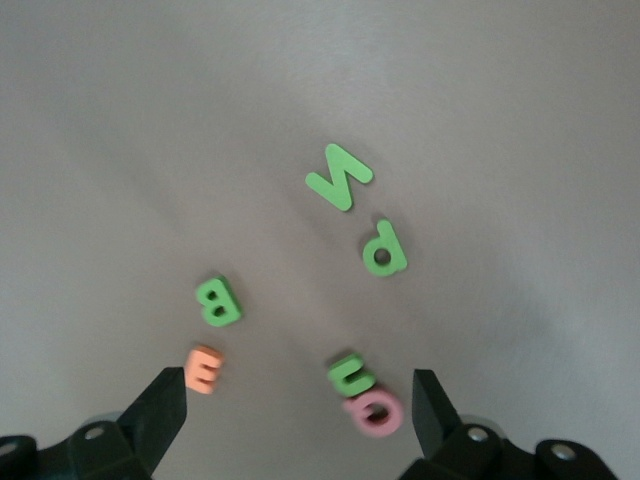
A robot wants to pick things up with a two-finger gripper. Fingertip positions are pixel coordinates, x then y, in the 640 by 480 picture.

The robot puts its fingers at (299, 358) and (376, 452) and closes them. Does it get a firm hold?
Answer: No

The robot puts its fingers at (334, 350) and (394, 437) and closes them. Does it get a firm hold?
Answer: Yes

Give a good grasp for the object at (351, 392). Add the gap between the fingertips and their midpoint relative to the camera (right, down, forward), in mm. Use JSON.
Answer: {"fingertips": [[332, 341], [400, 443]], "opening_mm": 88, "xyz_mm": [30, 101, 263]}

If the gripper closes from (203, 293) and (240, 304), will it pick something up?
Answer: No

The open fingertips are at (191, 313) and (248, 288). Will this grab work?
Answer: Yes

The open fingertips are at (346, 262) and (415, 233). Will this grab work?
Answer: Yes

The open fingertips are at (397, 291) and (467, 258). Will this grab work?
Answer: No

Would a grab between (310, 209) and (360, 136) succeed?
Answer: Yes

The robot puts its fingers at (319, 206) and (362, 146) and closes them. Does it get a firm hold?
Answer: Yes

